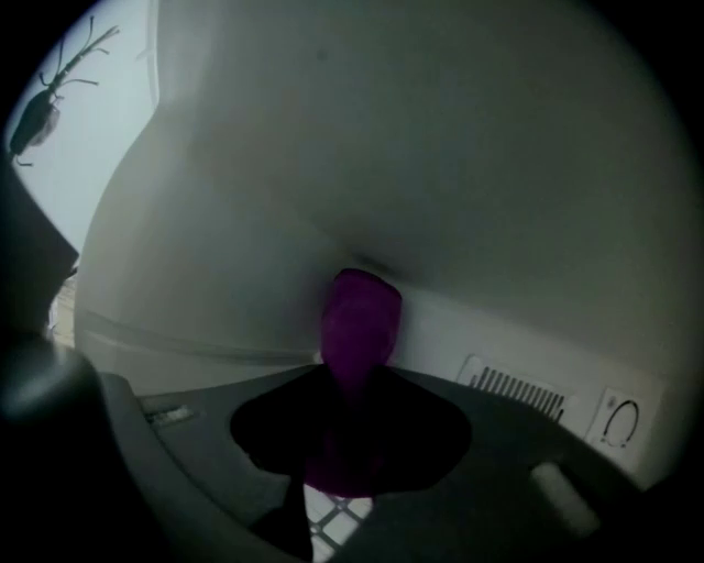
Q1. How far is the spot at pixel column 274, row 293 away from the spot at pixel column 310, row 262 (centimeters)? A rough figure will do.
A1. 3cm.

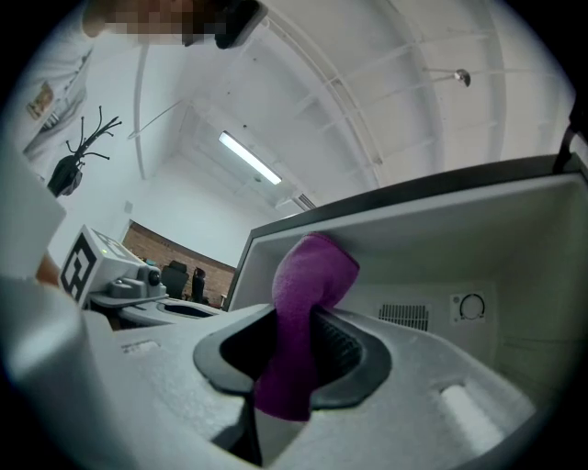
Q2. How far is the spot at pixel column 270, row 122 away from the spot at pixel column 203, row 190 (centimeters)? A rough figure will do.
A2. 211cm.

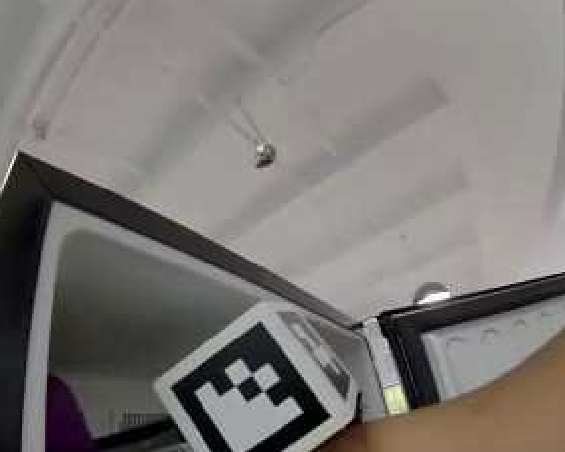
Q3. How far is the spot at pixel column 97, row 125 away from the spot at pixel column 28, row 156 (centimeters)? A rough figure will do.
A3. 287cm.

